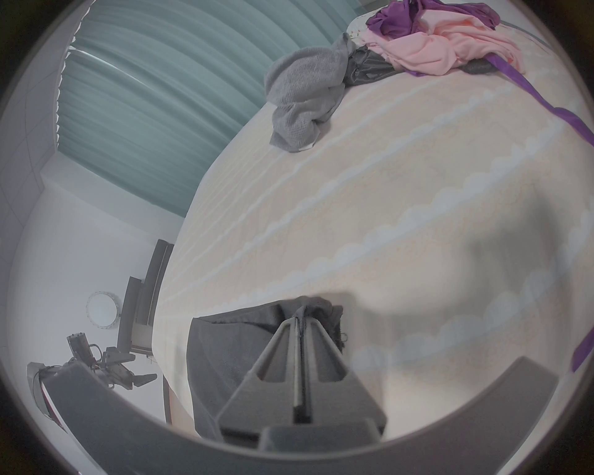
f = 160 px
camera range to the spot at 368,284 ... 103 millimetres
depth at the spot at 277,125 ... 212 millimetres
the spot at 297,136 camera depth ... 205 millimetres
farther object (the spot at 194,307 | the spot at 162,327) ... The spot at 162,327
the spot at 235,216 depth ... 309 millimetres
